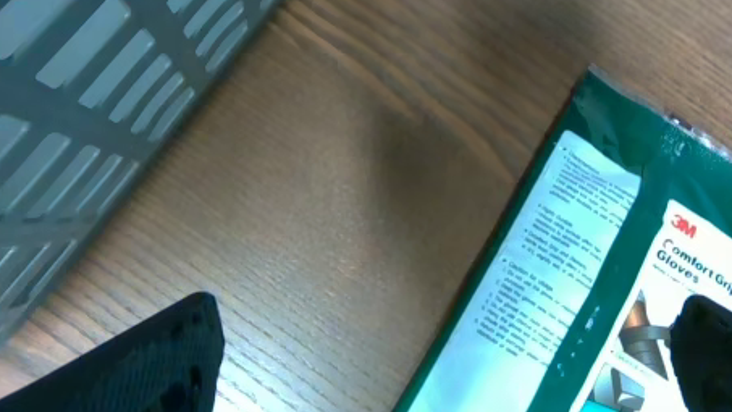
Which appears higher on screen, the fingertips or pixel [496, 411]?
The fingertips
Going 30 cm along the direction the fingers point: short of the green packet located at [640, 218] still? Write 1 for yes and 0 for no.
0
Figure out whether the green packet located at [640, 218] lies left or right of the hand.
Right
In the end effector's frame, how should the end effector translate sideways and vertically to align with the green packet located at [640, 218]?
Right: 10.6 cm / down: 9.0 cm
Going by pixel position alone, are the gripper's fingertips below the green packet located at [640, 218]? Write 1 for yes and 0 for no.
1
